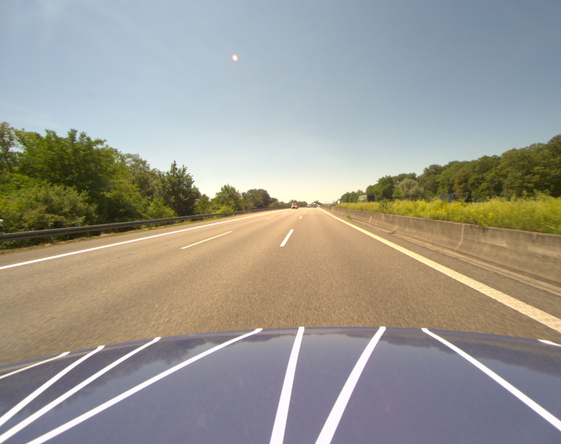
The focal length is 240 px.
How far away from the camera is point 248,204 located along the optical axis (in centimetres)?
6320

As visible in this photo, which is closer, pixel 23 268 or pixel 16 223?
pixel 23 268

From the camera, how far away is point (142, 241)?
13.5m

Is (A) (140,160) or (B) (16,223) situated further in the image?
(A) (140,160)

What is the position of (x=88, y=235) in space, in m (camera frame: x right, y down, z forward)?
(-11.07, 0.74, 15.22)

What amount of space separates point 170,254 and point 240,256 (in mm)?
2755

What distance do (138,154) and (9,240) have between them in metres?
54.0

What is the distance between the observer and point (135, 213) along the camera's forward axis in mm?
23299

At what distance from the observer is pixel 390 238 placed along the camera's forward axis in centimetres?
1022

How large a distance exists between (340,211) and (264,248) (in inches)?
1028

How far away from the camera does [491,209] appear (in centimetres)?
674

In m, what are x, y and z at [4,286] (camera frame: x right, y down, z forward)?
(-6.23, 1.43, 6.18)

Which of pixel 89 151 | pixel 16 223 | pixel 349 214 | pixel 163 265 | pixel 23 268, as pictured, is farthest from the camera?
pixel 349 214

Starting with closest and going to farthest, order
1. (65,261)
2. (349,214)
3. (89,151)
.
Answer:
1. (65,261)
2. (89,151)
3. (349,214)

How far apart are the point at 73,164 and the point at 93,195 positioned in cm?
270

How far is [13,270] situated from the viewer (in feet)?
26.8

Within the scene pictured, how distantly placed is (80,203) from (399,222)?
18.5m

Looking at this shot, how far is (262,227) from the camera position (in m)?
18.0

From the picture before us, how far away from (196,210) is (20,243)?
2462 centimetres

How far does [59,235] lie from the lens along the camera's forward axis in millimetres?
12647

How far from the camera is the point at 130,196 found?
84.1 feet

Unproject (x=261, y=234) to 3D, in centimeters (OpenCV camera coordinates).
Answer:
(-94, 69, 1365)

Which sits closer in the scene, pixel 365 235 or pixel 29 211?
pixel 365 235
